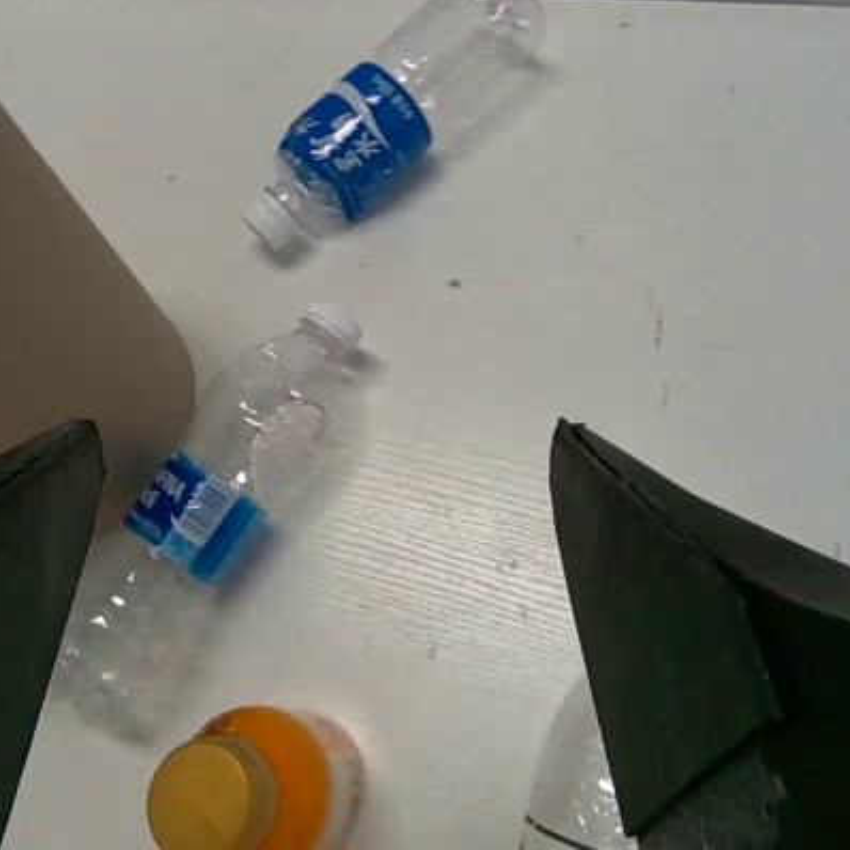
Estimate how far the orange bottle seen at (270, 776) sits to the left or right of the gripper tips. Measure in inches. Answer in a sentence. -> To be in line with the orange bottle seen at (270, 776), the fingertips should slide 1.0 in left.
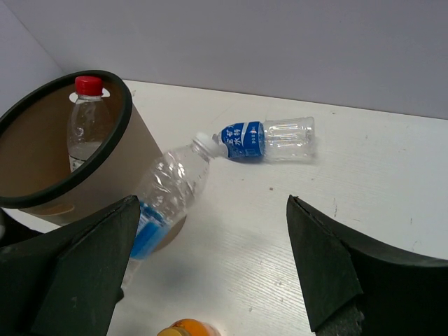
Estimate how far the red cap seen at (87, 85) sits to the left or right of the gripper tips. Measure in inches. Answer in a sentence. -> To be in line with the red cap seen at (87, 85), the fingertips should slide 6.5 in left.
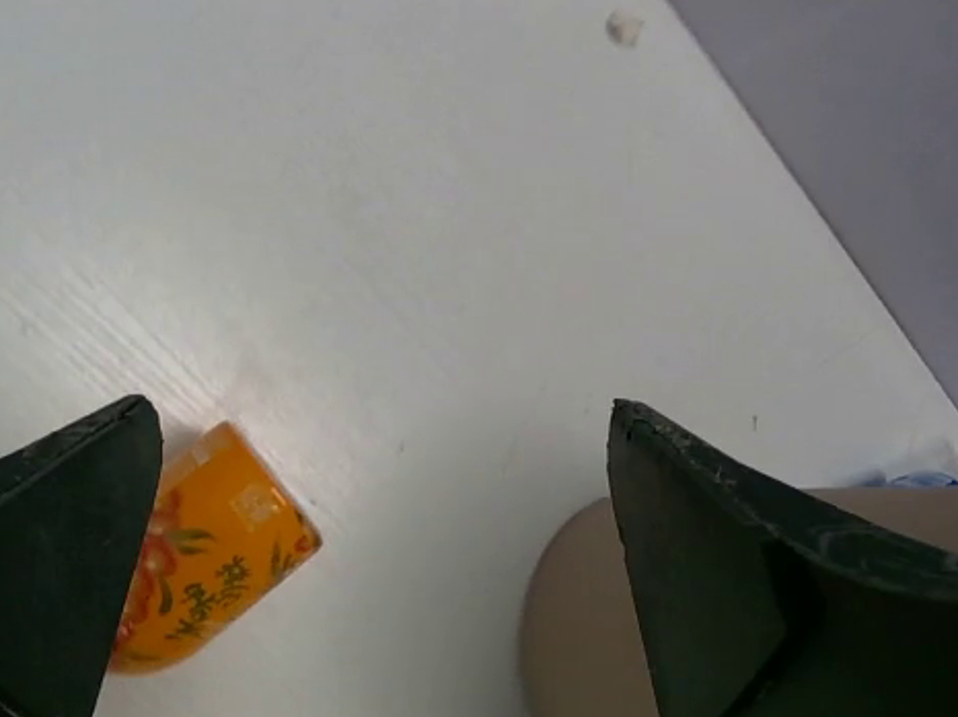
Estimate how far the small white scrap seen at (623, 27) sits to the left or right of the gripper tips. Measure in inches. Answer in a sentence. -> To be in line with the small white scrap seen at (623, 27), the fingertips should slide 5.4 in right.
